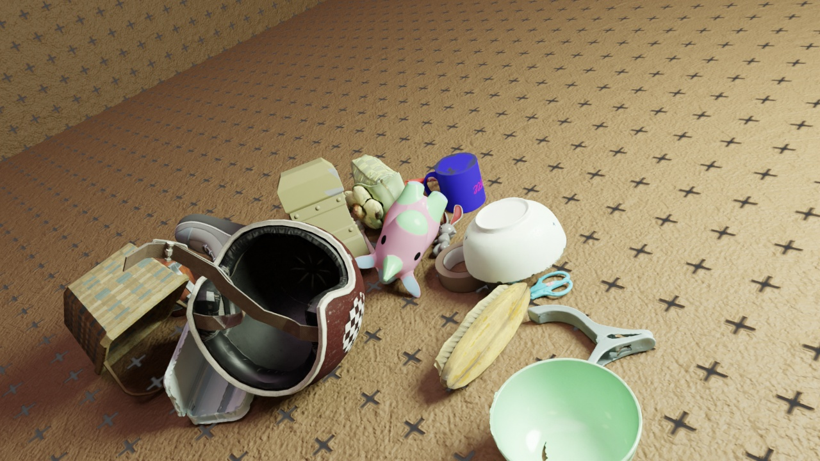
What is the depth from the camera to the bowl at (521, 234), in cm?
86.2
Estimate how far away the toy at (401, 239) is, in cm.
97.8
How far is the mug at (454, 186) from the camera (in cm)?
109.0
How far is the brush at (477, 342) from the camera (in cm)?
78.1
